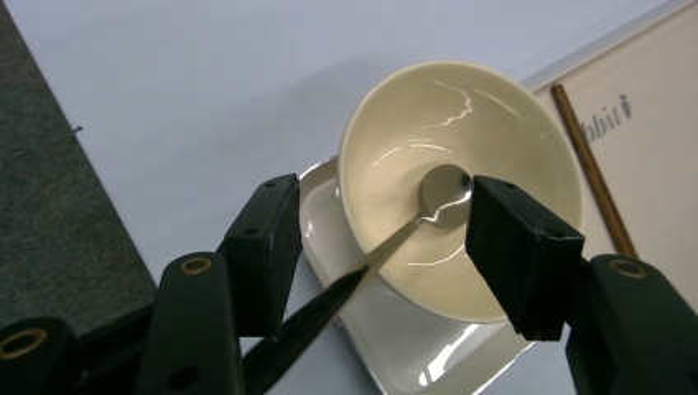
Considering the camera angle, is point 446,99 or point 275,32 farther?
point 275,32

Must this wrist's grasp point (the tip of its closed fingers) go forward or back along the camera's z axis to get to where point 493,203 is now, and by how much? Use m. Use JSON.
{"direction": "back", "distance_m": 0.021}

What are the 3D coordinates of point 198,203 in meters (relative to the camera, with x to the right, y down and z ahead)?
(-0.084, 0.003, 0.200)

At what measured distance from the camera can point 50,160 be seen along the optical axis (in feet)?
2.680

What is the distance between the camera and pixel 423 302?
14.5 cm

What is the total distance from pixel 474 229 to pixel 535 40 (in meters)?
0.244

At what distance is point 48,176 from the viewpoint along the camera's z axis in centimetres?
81.0

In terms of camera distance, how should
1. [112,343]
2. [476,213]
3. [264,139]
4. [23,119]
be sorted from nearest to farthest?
1. [112,343]
2. [476,213]
3. [264,139]
4. [23,119]

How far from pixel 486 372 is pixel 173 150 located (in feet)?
0.736

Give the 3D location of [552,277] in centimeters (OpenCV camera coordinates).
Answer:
(4.2, 1.7, 7.4)

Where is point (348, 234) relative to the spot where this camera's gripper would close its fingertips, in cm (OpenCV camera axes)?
(-1.0, 2.0, 9.9)

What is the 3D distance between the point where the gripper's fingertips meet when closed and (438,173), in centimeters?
10.7

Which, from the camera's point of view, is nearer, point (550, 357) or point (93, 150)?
point (93, 150)

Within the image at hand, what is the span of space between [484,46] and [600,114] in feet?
0.339

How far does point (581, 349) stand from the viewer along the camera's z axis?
68 mm

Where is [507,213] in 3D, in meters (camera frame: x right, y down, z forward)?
(0.037, 0.004, 0.084)

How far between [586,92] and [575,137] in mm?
44

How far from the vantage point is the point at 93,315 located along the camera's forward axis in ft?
2.567

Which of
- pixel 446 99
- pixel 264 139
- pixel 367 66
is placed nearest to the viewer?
pixel 446 99

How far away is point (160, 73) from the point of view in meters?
0.209

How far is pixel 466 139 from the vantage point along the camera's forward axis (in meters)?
0.209

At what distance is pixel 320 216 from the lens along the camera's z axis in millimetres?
209

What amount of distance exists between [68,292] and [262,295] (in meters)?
0.943

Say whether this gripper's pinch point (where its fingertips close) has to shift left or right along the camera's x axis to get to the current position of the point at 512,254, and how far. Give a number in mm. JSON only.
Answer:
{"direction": "right", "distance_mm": 28}

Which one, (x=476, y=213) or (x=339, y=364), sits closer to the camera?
(x=476, y=213)

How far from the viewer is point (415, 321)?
0.207m

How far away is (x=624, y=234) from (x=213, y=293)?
0.939 feet
